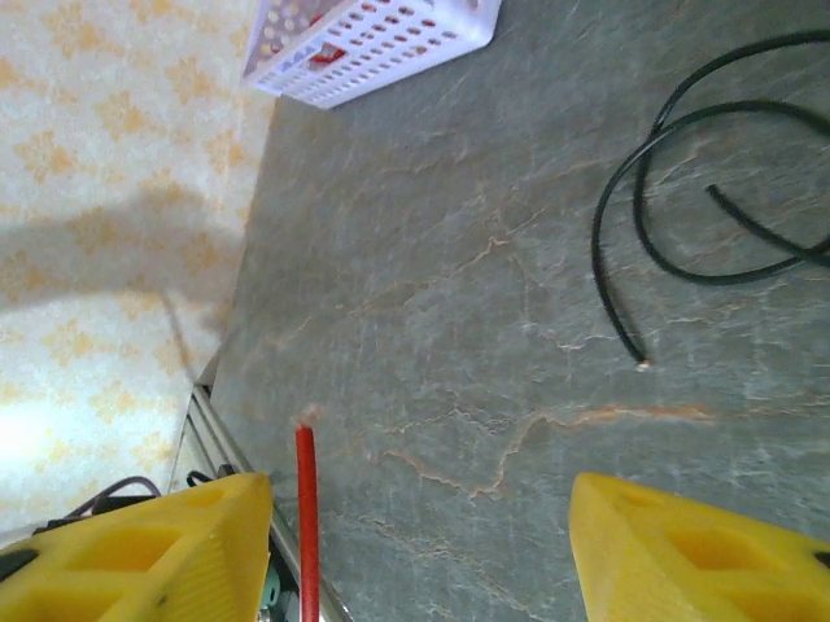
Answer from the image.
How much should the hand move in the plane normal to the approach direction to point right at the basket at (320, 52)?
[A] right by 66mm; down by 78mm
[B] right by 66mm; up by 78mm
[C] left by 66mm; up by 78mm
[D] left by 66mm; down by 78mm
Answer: C
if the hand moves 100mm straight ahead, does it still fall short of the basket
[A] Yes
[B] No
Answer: A
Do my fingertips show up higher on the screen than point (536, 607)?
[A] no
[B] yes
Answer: B
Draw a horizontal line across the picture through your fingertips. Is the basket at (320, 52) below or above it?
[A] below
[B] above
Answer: B
